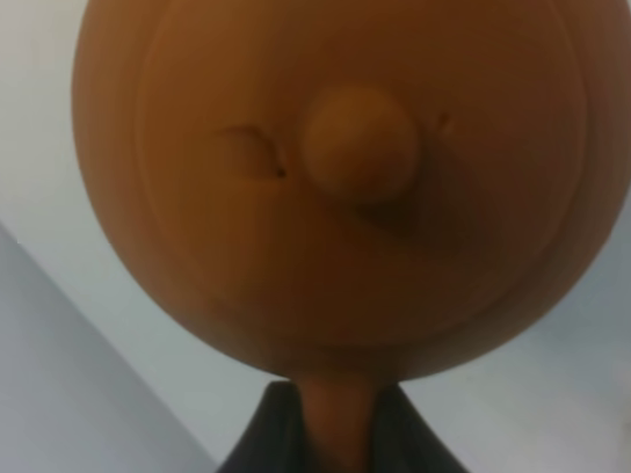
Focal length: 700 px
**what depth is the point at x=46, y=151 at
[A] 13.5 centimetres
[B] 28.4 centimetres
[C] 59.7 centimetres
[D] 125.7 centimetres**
[B]

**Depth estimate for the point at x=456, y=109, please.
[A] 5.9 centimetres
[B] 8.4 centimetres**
[B]

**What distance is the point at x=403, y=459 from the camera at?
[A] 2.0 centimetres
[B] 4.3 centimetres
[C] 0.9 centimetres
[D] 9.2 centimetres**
[D]

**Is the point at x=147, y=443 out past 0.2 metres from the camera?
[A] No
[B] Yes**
[B]

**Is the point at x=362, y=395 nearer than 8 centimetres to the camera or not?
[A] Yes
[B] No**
[B]

